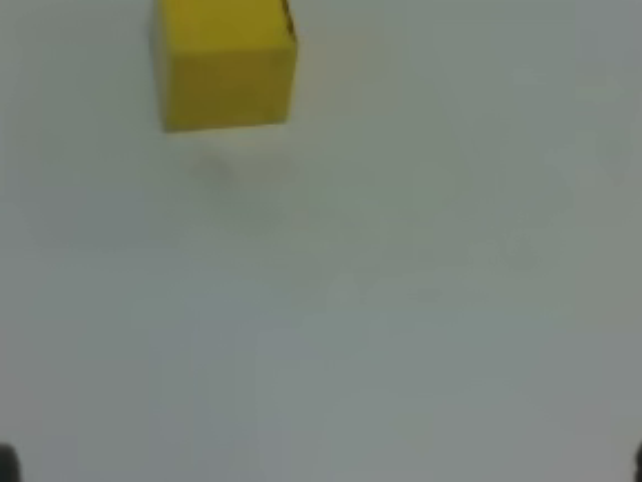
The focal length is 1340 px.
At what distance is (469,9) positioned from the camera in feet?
1.542

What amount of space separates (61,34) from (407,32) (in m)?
0.118

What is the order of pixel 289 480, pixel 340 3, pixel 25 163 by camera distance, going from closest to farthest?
pixel 289 480, pixel 25 163, pixel 340 3

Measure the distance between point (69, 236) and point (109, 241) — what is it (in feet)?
0.039

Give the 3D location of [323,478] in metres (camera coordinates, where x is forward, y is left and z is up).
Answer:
(0.373, -0.001, -0.065)

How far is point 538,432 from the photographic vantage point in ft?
1.273

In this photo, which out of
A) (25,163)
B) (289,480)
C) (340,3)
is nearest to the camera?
(289,480)

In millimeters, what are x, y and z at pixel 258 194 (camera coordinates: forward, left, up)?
(420, 19, 15)

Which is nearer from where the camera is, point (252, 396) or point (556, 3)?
point (252, 396)

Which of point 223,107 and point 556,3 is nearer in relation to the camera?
point 223,107

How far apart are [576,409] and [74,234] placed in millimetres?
156

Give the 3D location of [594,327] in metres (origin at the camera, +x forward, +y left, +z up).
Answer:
(0.409, -0.082, -0.026)

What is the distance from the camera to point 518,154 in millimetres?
440

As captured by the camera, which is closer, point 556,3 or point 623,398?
point 623,398

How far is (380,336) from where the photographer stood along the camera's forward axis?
398mm

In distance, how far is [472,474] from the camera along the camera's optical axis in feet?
1.243

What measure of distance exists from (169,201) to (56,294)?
46mm

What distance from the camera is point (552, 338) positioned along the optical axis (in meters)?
0.404

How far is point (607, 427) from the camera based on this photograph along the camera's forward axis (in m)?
0.391

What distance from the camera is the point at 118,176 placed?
0.417 metres

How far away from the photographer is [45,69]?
436 millimetres

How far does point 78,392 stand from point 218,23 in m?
0.116

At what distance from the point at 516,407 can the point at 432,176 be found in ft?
0.267
